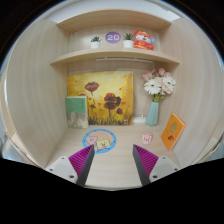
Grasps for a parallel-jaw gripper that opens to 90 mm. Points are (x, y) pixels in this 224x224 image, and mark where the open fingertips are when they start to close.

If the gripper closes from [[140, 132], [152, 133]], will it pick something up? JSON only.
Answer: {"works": false, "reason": "misses"}

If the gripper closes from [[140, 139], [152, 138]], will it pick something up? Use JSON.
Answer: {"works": true}

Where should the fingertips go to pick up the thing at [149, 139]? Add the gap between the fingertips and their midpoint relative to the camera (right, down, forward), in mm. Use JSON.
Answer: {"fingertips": [[140, 138], [152, 140]], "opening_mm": 85, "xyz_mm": [220, 177, 513]}

